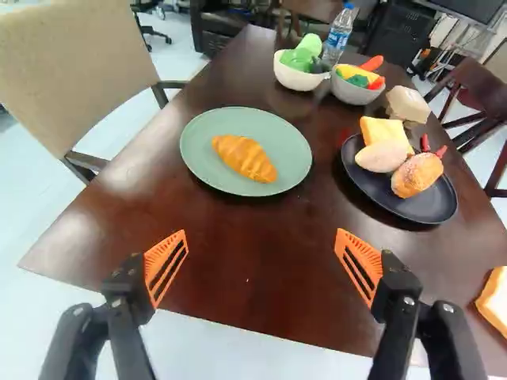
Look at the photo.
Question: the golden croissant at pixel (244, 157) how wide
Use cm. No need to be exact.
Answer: 7 centimetres.

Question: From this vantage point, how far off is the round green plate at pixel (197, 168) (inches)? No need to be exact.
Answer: 13 inches.

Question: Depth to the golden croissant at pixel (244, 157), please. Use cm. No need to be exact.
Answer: 32 centimetres.

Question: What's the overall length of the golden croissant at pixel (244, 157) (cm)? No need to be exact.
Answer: 14 centimetres.

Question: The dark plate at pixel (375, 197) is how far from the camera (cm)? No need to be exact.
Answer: 37 centimetres.

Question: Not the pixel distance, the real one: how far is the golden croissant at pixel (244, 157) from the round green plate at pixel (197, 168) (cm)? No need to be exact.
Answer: 8 centimetres.

